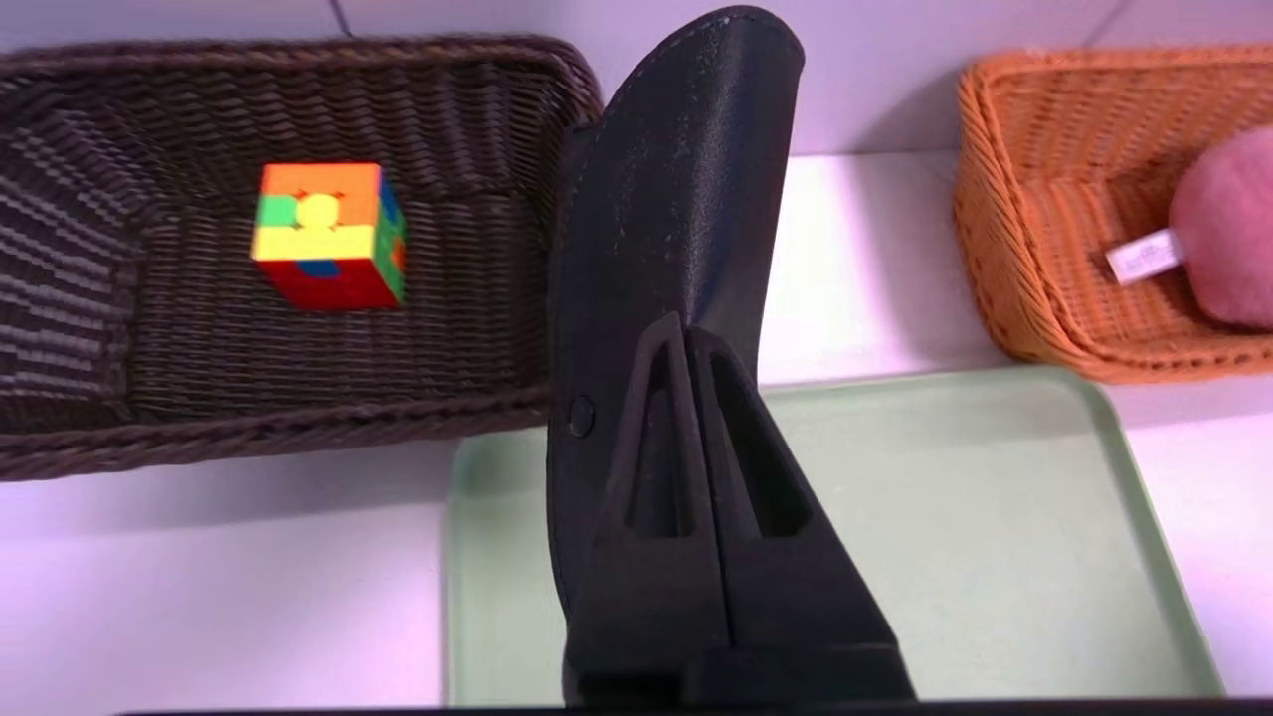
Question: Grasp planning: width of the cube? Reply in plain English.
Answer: The estimated width of the cube is 73 mm.

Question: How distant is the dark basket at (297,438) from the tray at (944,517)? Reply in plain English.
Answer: The actual distance between the tray and the dark basket at (297,438) is close to 330 mm.

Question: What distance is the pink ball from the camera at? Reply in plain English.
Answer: In camera coordinates, the pink ball has a depth of 371 mm.

